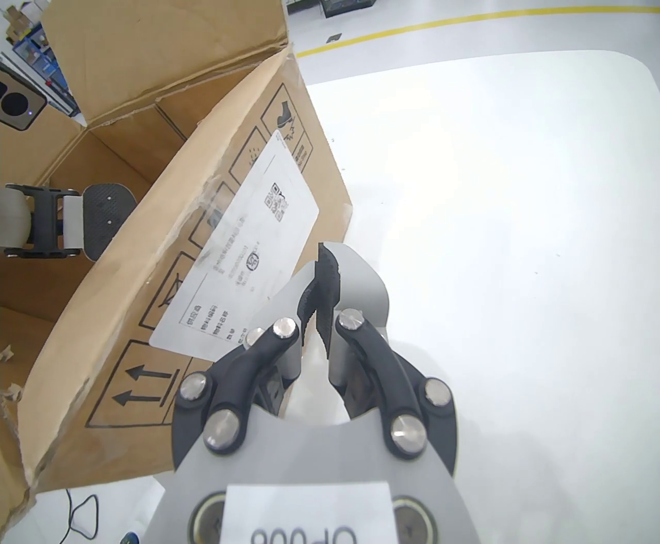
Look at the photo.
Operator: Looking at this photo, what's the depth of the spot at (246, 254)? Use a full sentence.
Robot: From where the picture was taken, the spot at (246, 254) is about 14.1 centimetres away.
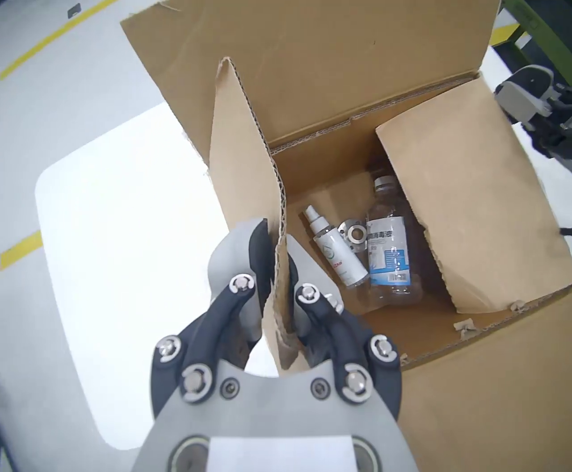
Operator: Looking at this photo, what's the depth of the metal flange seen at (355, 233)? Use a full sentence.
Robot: From where the picture was taken, the metal flange seen at (355, 233) is about 34.3 centimetres away.
